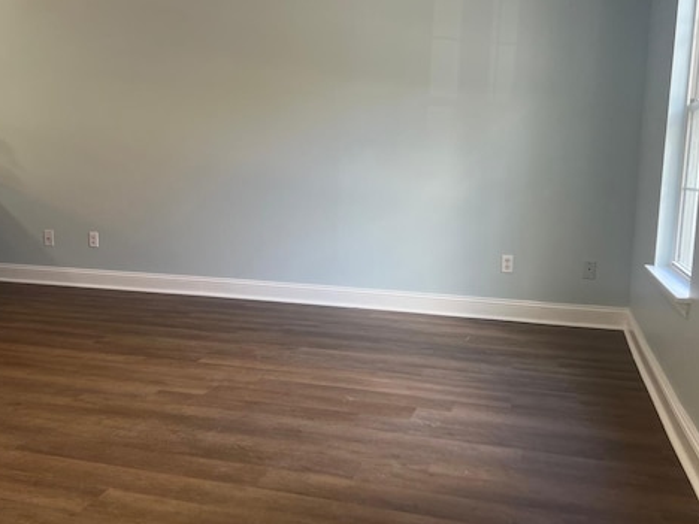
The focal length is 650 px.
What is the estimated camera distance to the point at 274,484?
211 centimetres

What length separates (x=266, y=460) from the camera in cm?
227

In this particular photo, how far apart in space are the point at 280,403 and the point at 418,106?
2.35m

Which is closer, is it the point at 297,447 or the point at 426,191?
the point at 297,447

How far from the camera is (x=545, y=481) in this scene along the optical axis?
2164 mm

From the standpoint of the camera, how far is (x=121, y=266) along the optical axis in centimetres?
505

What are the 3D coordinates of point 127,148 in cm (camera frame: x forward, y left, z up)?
(488, 168, 86)

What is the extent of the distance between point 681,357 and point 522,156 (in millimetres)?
1966

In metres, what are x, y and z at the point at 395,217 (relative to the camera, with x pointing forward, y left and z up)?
(4.44, -0.31, 0.31)

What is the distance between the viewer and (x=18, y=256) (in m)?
5.27

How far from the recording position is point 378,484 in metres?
2.12

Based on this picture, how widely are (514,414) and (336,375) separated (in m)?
0.87

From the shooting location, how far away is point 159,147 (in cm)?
482

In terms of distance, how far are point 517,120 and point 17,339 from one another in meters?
3.29

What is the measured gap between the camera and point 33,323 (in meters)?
4.02

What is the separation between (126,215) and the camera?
4974 mm

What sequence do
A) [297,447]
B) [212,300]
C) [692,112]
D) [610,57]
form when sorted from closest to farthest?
1. [297,447]
2. [692,112]
3. [610,57]
4. [212,300]

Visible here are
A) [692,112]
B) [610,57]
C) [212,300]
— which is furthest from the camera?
[212,300]

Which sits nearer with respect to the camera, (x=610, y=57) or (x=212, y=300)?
(x=610, y=57)

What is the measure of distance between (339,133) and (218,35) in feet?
3.73

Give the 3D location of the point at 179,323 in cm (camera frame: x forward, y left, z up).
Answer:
(408, 107, -38)

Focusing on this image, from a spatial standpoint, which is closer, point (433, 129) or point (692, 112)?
point (692, 112)

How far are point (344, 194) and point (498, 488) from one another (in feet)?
8.98
